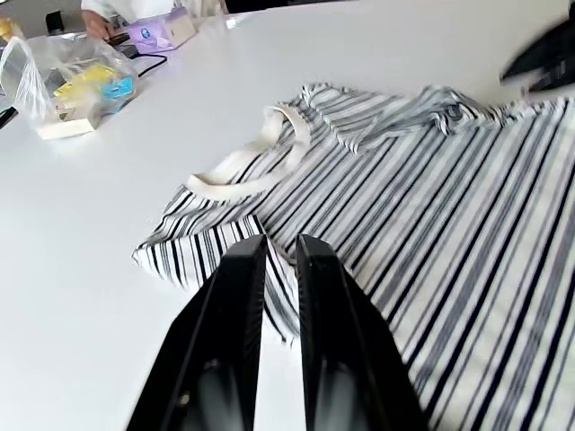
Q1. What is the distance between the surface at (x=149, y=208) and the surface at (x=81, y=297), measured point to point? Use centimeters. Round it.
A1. About 11 cm apart.

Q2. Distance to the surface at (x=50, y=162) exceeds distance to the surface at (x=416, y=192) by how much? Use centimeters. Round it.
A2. Approximately 22 cm.

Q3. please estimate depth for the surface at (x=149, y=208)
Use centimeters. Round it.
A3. 30 cm from the camera.

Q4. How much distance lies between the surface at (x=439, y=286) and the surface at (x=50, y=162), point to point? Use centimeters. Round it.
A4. About 57 cm apart.

